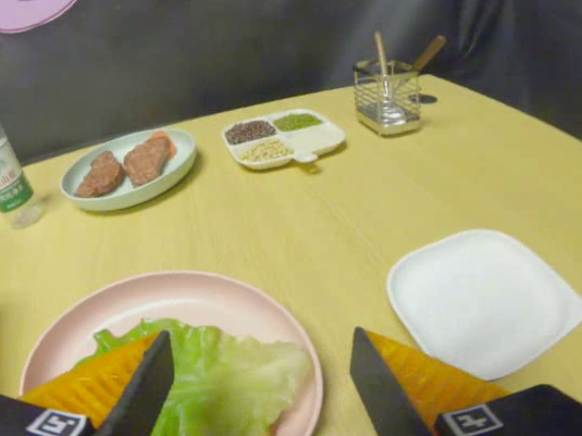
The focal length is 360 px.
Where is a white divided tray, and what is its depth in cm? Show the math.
Position in the image: (310, 141)
Opposite edges: (226, 147), (341, 130)
Size in the image = √((341 - 226)² + (147 - 130)²) = 116 px
Physical size ≈ 17.2 cm
Depth = focal length · physical size / size in the image = 360 · 17.2 / 116 = 53.4 cm
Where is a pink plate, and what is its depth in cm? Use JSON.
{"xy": [203, 299], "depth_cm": 25.6}
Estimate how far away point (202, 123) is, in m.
0.675
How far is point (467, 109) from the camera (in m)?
0.599
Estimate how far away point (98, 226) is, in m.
0.398
